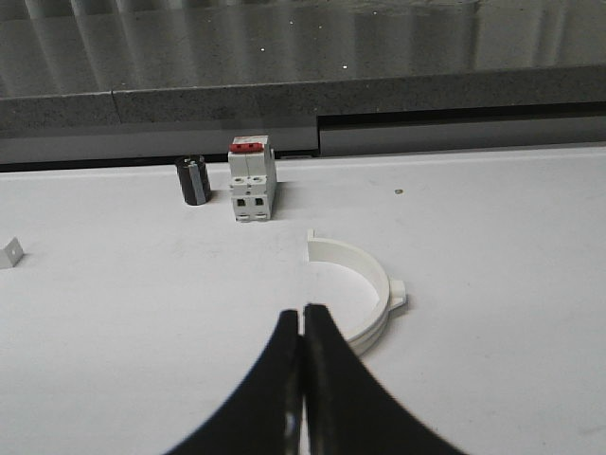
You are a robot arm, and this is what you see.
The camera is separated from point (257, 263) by 0.405 meters.
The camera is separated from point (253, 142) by 0.453 meters.
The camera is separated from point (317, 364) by 0.089 meters.
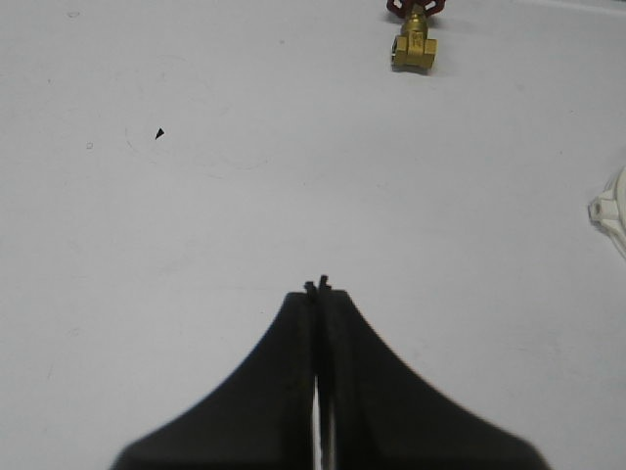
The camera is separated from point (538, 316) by 0.327 meters.
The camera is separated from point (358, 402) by 0.071 meters.
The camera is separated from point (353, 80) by 0.413 meters.
